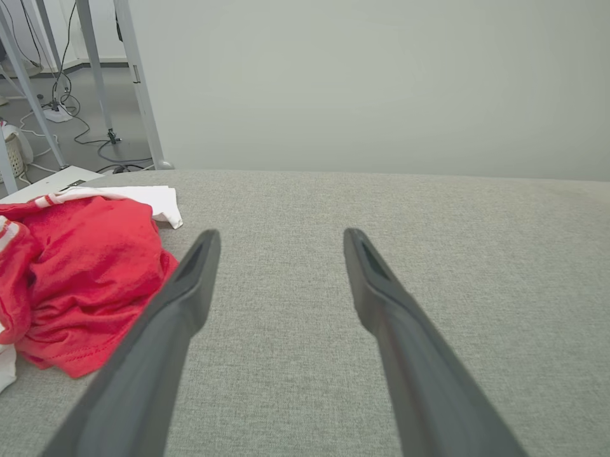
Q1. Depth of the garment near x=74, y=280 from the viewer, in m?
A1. 0.193 m

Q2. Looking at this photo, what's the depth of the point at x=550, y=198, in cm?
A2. 39.5 cm

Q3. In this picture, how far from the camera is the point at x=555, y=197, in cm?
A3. 40.2 cm

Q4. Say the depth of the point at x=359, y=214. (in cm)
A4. 33.9 cm

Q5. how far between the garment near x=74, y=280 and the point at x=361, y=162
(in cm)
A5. 54.1 cm

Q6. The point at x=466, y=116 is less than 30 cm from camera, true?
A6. no

